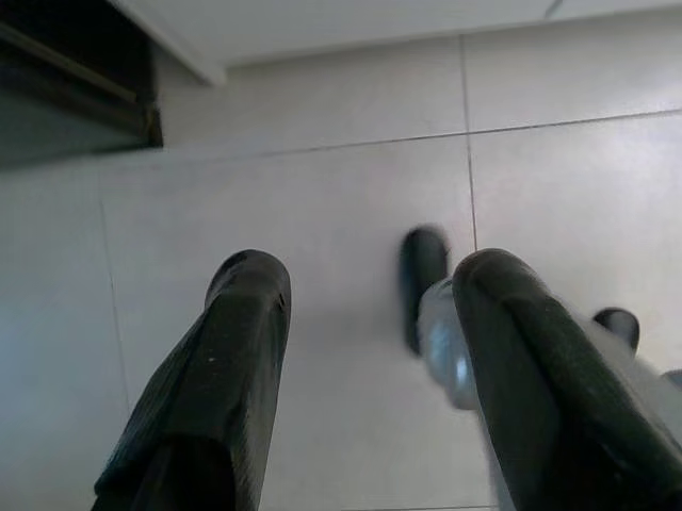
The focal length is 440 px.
Seen from the camera, the spot at column 345, row 405 lies at a depth of 66cm.
Straight-line distance, the spot at column 345, row 405 to the spot at column 203, row 197: 38cm.
The tiled floor at column 319, row 214 lies at a distance from the spot at column 425, row 100 of about 22cm.
The spot at column 261, row 445 appears at a camera distance of 7cm.
The distance between the lens and the tiled floor at column 319, row 214 is 64cm.
